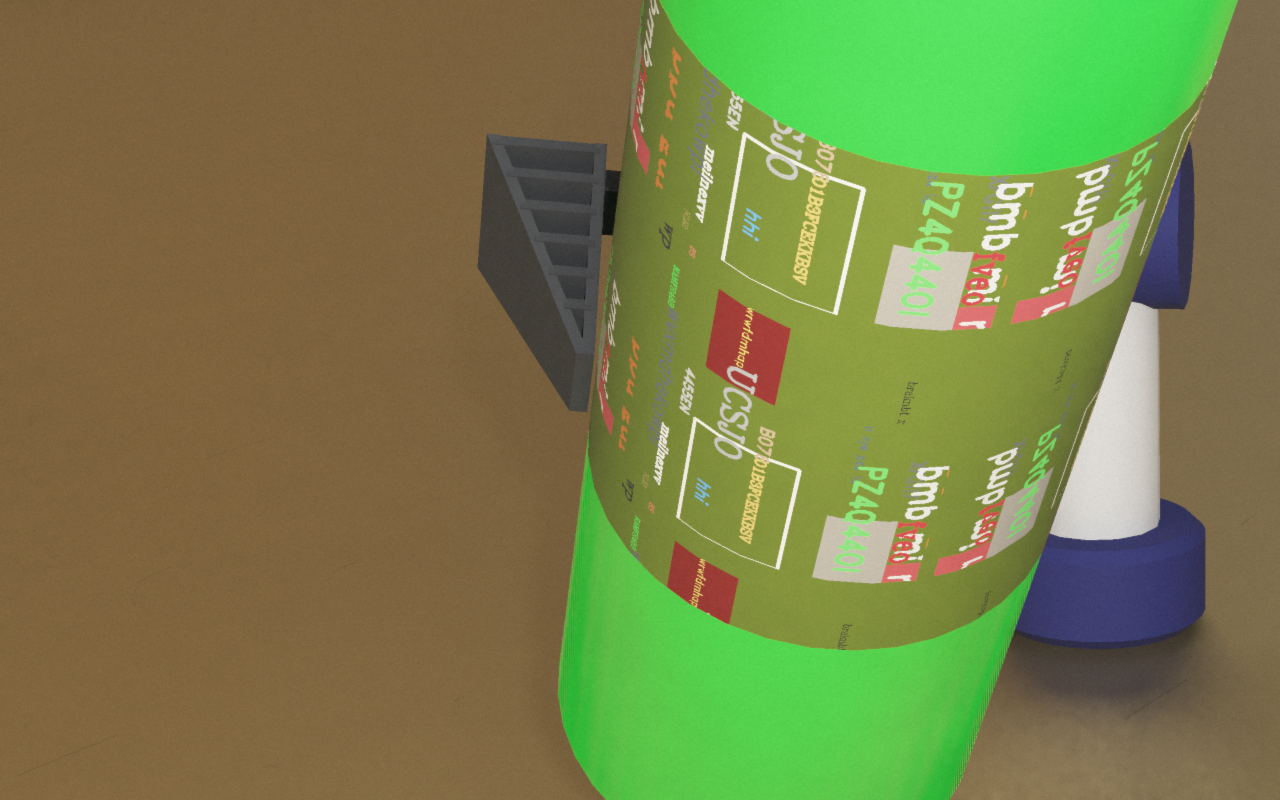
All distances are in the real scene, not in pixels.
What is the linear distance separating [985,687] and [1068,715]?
329mm

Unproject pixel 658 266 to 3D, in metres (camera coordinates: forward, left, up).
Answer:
(0.400, -0.003, 0.021)

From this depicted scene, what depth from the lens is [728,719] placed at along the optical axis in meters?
0.462

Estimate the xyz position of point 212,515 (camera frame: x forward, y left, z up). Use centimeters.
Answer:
(105.5, 17.9, -4.8)

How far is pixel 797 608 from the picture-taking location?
1.420ft

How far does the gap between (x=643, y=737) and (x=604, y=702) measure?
11 millimetres

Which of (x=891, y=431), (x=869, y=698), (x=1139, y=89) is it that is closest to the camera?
(x=1139, y=89)

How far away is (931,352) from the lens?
1.255 ft

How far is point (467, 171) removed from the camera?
1829 millimetres

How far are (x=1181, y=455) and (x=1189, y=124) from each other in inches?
27.65

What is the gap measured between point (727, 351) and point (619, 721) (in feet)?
0.376

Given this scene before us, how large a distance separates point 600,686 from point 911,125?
172mm

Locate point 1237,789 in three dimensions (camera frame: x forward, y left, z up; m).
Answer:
(0.738, -0.175, -0.114)

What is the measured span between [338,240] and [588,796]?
895 mm

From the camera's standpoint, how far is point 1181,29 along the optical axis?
1.139 feet

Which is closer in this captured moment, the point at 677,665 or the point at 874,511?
the point at 874,511

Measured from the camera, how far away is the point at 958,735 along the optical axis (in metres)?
0.485

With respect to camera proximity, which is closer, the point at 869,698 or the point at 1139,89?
the point at 1139,89

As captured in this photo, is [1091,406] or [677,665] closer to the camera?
[1091,406]

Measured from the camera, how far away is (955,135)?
34.9 centimetres

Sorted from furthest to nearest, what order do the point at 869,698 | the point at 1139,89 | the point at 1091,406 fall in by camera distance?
1. the point at 869,698
2. the point at 1091,406
3. the point at 1139,89

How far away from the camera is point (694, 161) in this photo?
0.377m

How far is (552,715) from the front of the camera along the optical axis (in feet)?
2.700
